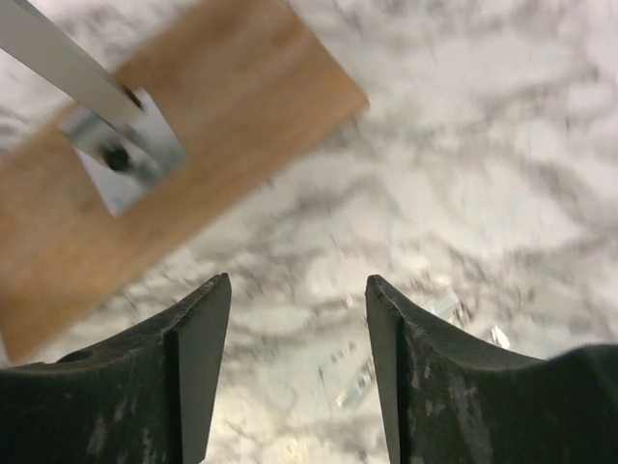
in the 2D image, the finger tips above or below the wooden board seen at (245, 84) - below
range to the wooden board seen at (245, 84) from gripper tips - 29.2 cm
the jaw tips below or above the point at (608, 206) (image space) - below
